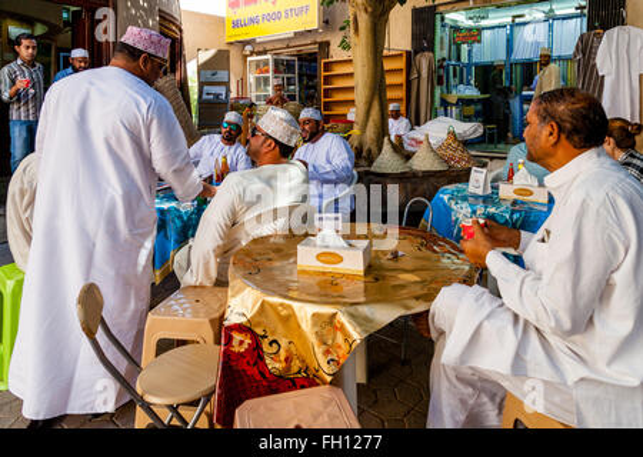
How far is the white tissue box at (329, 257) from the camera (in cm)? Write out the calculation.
Opposite edges: (297, 254), (370, 258)
Actual span ≈ 27.3 cm
Span in the image = sqrt((370 - 297)^2 + (258 - 254)^2) = 73 px
Focal length ≈ 510 px
Depth = focal length * actual span / span in the image = 510 * 27.3 / 73 = 190.7 cm
